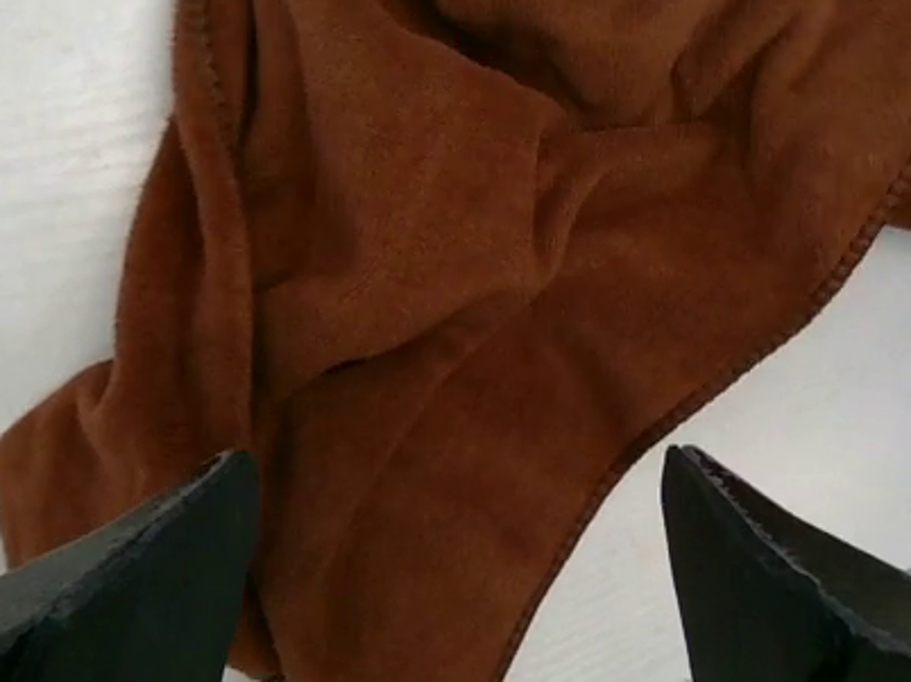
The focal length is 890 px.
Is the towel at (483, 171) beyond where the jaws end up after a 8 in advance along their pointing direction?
no
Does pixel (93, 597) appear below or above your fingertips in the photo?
below
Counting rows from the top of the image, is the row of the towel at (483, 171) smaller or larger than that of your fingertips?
smaller
